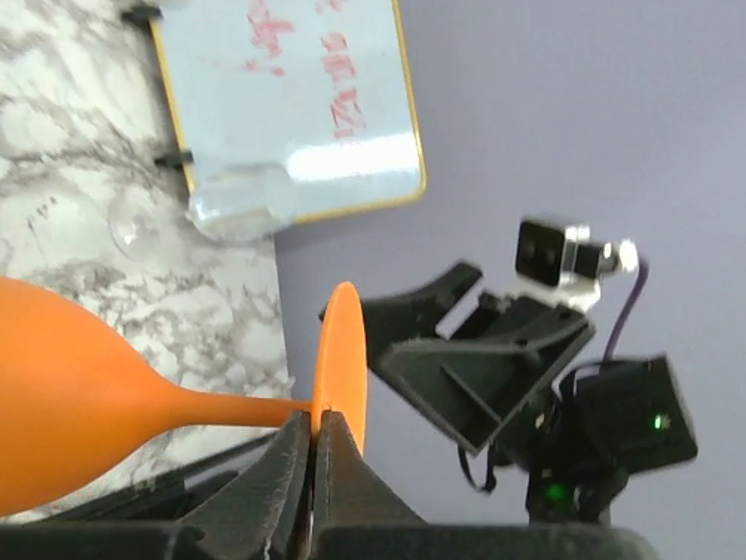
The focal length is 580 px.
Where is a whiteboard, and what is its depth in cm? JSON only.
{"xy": [284, 72], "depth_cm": 65.5}
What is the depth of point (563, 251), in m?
0.364
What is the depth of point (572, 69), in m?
0.698
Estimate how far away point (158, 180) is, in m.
0.640
